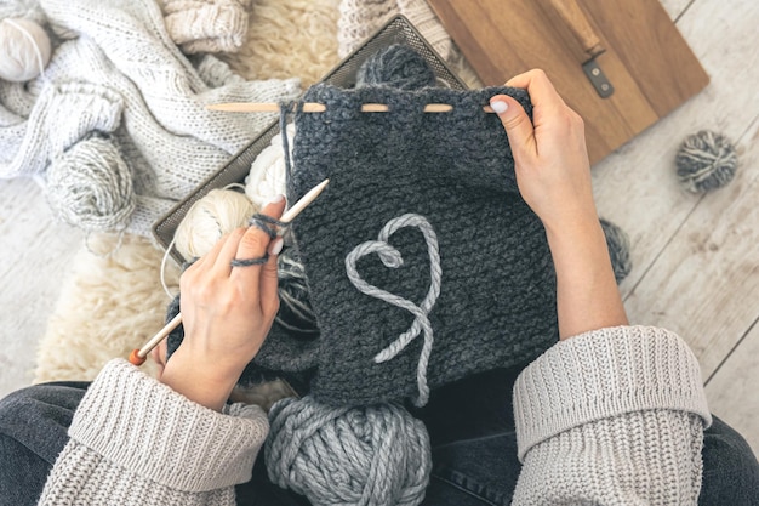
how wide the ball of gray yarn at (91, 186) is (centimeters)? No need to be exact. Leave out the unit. 11
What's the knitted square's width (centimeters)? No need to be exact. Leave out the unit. 25
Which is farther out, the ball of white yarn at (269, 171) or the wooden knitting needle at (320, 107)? ball of white yarn
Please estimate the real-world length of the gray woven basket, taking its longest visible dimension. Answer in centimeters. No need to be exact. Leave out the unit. 38
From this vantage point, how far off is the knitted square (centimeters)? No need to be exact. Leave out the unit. 105
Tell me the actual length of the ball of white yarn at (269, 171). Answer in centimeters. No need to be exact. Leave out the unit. 10
